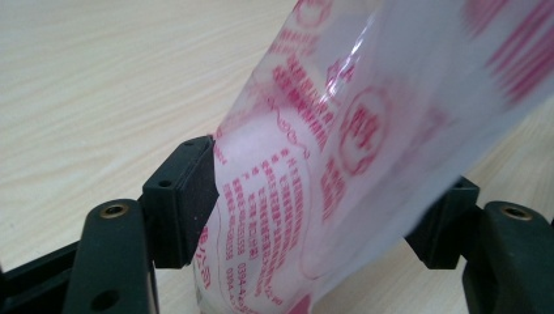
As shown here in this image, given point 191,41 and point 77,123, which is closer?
point 77,123

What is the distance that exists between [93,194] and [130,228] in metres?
0.15

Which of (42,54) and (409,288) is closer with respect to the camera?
(409,288)

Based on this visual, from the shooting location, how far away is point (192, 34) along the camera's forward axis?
0.33m

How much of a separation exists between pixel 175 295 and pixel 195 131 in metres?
0.12

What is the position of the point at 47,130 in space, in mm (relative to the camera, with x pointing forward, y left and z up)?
(217, 177, 21)

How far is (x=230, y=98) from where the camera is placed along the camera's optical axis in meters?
0.26

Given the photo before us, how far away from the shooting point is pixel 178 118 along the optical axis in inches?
9.29

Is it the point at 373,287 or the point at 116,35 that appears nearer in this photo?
the point at 373,287

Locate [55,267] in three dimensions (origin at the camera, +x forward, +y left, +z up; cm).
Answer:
(6.1, 4.8, -2.4)

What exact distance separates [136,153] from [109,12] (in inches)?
10.24

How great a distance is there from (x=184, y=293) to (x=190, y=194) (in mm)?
97

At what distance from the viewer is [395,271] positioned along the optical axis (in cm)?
16.3

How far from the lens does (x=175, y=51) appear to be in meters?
0.30

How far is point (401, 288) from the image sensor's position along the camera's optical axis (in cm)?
15.7

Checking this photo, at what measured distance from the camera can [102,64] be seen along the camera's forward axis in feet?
0.92

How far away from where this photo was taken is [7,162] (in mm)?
195

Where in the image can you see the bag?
(339, 162)
